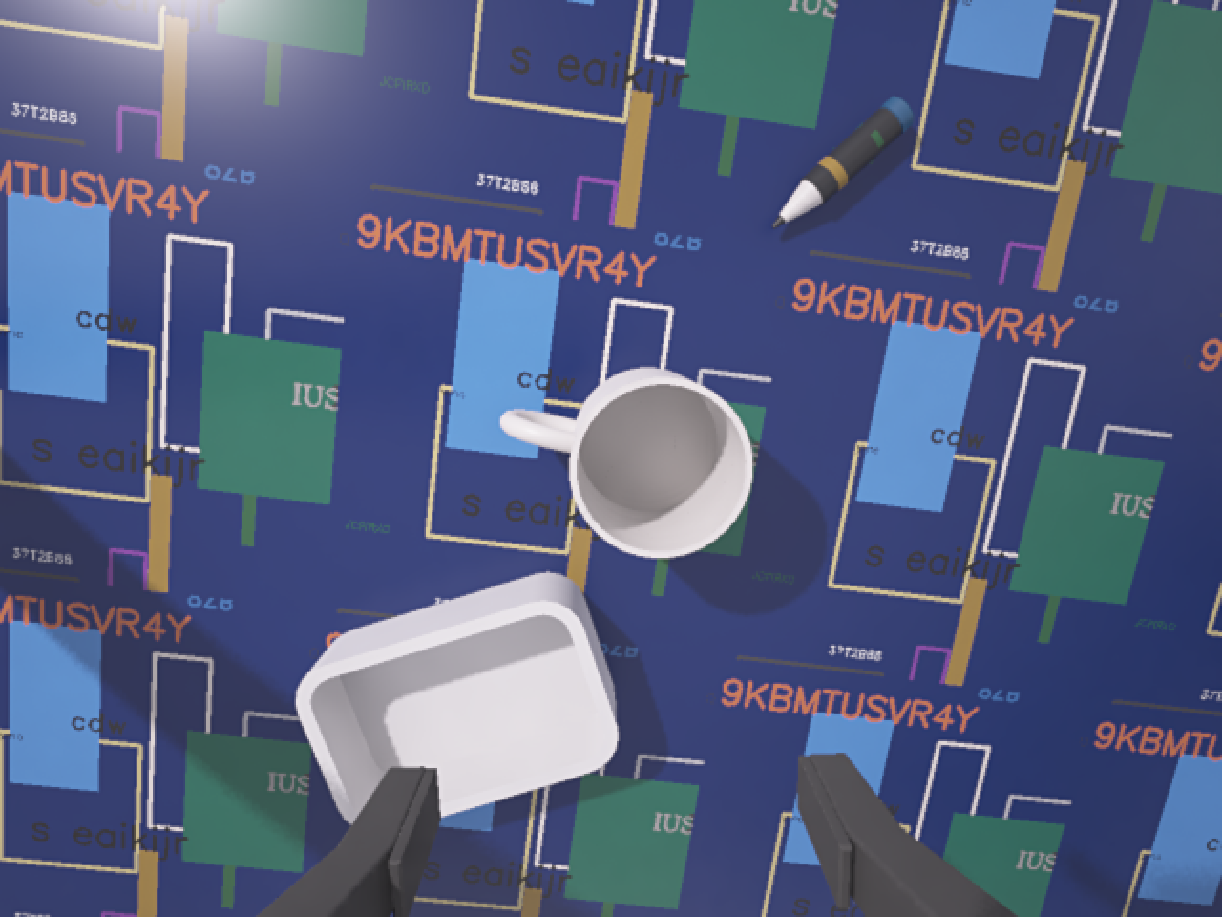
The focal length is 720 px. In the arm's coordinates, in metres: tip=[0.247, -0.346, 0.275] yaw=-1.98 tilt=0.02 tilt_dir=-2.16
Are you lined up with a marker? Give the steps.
Marker: pixel (848, 157)
Where the gripper would land: (597, 469)
Error right in the picture ≈ 0.132 m
Error up in the picture ≈ 0.158 m
Picture right, in the arm's axes = (cos(yaw), sin(yaw)) = (cos(-1.98), sin(-1.98)) = (-0.398, -0.917)
Picture up, in the arm's axes = (-sin(yaw), cos(yaw)) = (0.917, -0.398)
Move = error right * picture right + error up * picture up = 0.132 * (-0.398, -0.917) + 0.158 * (0.917, -0.398) = (0.092, -0.184) m
New position = tip + move = (0.247, -0.346) + (0.092, -0.184) = (0.339, -0.530) m
Distance to move = sqrt(0.092^2 + (-0.184)^2) = 0.206 m
Lined up (within 0.02 m)? 0.206 >= 0.02, so no
